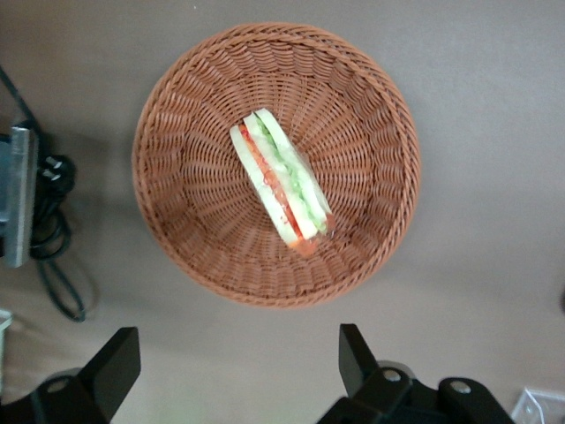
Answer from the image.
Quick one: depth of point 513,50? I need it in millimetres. I'd estimate 348 millimetres.
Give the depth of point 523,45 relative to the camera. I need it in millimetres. The depth is 346 millimetres.
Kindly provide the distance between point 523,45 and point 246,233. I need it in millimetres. That's roughly 353 millimetres.
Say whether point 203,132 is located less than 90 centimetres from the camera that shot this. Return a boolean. True
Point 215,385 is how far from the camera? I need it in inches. 19.8 inches.
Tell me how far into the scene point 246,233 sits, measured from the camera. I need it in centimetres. 41.3 centimetres, roughly.
